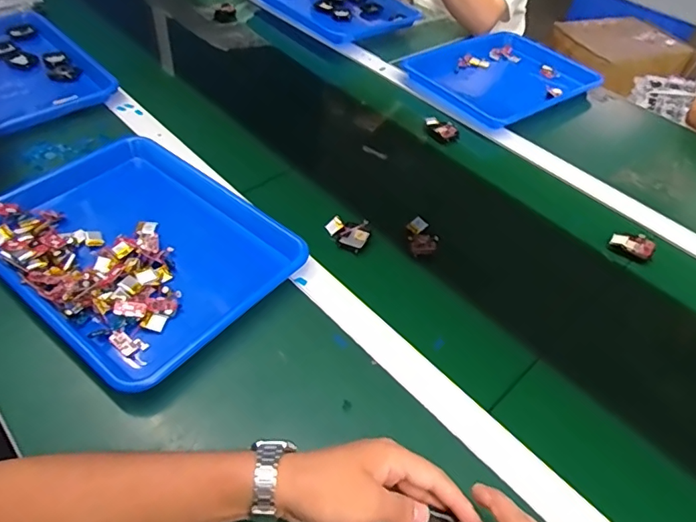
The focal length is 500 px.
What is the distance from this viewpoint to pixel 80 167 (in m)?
0.635

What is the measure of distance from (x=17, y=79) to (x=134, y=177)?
0.341m

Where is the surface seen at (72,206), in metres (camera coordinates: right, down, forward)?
(-0.350, -0.070, 0.636)

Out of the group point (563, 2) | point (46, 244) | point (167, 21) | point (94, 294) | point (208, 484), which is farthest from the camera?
point (563, 2)

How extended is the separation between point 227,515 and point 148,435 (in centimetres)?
14.1

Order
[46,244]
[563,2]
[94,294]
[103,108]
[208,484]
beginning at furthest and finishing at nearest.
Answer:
[563,2], [103,108], [46,244], [94,294], [208,484]

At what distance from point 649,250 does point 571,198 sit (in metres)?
0.206

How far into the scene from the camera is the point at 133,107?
2.504ft

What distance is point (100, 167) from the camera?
64.7 centimetres

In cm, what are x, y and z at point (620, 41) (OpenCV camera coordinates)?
(112.8, -90.9, 207.8)

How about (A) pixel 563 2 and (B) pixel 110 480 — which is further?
(A) pixel 563 2

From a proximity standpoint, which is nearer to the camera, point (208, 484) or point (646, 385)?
point (208, 484)

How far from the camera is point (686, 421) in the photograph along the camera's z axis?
1.082 meters

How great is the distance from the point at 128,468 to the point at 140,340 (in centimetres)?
16.1

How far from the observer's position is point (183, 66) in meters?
1.336

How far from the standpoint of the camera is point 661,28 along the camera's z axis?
7.192 feet

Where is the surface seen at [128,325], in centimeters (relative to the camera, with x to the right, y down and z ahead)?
(-22.0, 6.4, 50.1)

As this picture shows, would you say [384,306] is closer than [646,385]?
Yes

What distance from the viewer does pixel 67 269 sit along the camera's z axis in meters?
0.539

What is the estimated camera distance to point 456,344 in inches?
20.69

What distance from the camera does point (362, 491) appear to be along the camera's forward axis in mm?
333

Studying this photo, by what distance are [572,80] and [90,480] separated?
38.27 inches

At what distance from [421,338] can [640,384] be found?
87.3 cm
